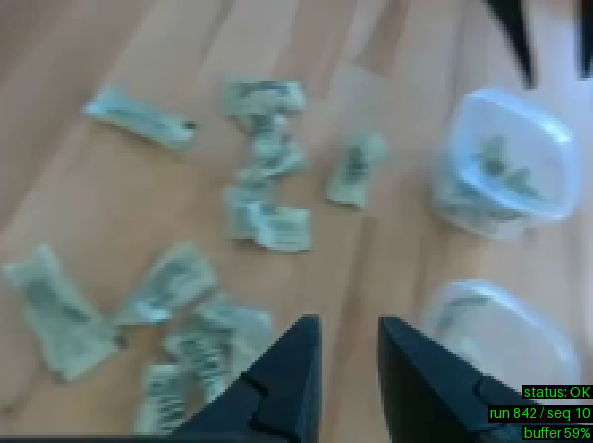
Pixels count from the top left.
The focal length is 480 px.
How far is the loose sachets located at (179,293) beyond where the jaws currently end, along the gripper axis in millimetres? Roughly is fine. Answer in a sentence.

In the pointing direction, the distance still to close between the jaws and the loose sachets located at (179,293) is 121 millimetres.

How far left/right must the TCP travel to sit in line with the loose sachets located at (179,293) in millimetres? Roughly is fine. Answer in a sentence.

Compared with the fingertips, the loose sachets located at (179,293) sits off to the side by 79 millimetres left.

